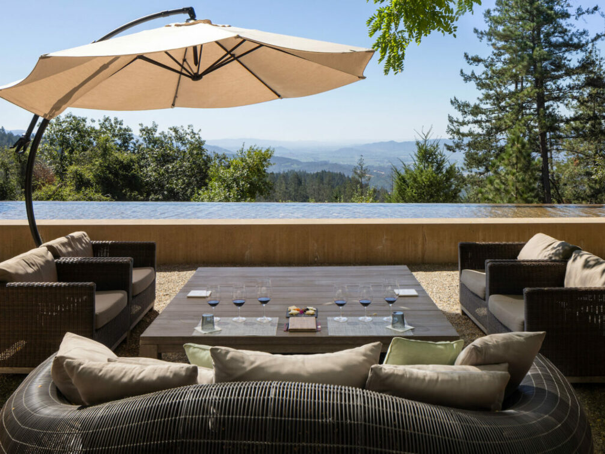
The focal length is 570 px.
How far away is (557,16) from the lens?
2224 centimetres

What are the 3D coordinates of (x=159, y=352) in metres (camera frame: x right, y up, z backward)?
(-0.74, -0.65, -2.98)

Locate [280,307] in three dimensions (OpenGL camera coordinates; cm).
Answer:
(-14, -50, -355)

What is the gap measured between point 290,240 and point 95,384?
5.13 m

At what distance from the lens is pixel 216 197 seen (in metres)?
23.0

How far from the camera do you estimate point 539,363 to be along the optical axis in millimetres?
2129

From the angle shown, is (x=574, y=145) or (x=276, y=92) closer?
(x=276, y=92)

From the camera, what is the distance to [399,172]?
21.3 meters

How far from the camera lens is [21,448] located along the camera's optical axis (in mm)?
1614

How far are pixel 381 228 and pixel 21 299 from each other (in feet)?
14.3

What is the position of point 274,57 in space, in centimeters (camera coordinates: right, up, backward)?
(-21, 125, -421)

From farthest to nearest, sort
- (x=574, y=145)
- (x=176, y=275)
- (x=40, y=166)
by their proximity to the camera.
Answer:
1. (x=40, y=166)
2. (x=574, y=145)
3. (x=176, y=275)

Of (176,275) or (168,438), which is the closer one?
(168,438)

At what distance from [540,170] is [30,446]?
23.4m

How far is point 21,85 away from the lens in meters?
3.37

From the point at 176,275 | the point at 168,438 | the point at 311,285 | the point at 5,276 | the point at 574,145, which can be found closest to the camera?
the point at 168,438

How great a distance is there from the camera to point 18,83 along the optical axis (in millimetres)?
3364

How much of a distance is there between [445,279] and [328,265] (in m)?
1.45

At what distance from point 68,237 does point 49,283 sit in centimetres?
128

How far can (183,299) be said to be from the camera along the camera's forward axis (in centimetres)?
371

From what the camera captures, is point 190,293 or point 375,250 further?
point 375,250

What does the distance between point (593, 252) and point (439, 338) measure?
4761 millimetres

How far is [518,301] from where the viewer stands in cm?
368
